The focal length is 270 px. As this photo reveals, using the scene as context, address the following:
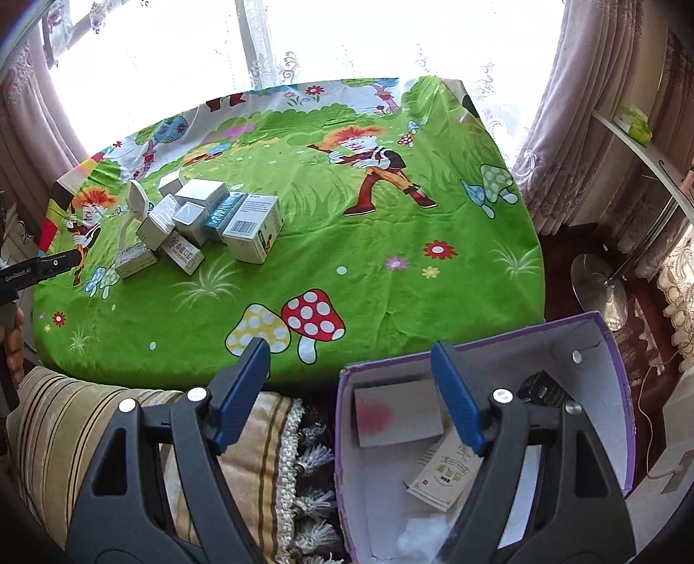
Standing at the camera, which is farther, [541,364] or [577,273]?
[577,273]

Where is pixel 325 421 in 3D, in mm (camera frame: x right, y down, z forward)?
(-24, 141, 218)

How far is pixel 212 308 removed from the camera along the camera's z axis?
249 mm

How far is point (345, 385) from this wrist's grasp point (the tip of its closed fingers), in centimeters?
8.8

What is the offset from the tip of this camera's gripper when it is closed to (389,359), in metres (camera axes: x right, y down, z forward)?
(0.029, 0.035, 0.074)

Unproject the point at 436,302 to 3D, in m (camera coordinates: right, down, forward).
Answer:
(0.079, 0.031, 0.240)

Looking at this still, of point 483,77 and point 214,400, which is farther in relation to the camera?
point 483,77

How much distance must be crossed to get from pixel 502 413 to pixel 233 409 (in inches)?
3.26

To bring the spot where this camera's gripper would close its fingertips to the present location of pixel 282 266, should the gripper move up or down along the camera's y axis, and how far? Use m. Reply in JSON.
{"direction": "up", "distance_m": 0.040}

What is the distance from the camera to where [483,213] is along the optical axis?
294 millimetres

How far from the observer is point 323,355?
0.713 ft

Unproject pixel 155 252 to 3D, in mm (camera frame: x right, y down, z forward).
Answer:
(-264, -23, 288)

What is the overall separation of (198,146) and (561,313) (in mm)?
1341

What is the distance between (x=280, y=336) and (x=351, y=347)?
66 millimetres

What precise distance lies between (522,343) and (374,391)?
0.166 meters

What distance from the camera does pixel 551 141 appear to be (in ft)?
1.969

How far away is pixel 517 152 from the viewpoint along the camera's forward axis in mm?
813

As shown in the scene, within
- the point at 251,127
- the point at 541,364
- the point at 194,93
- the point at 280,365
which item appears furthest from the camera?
the point at 194,93

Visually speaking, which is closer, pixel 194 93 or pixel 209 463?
pixel 209 463

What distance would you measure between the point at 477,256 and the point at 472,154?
0.509 ft

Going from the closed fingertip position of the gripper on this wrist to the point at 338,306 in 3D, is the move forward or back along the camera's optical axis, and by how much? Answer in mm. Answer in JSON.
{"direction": "forward", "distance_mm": 116}

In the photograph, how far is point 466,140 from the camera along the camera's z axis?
1.051 ft

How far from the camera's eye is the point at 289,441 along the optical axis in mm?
169

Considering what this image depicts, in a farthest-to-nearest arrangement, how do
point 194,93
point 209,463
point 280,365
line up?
1. point 194,93
2. point 280,365
3. point 209,463

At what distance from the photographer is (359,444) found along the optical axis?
0.762 feet

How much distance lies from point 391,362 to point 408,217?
174 mm

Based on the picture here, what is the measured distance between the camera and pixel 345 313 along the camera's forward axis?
0.241 m
